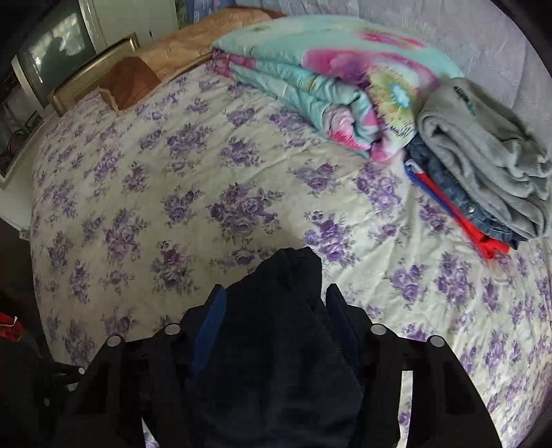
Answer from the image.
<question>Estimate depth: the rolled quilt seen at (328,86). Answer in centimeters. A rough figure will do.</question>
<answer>21 centimeters.</answer>
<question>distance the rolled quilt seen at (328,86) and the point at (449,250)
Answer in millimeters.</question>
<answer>256 millimeters.</answer>
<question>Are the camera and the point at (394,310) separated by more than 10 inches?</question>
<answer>No.</answer>
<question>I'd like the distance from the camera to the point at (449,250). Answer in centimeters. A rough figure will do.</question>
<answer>21 centimeters.</answer>
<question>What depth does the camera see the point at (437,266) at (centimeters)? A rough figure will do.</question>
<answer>20 centimeters.</answer>
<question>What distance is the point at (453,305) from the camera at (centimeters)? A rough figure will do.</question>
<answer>18 centimeters.</answer>
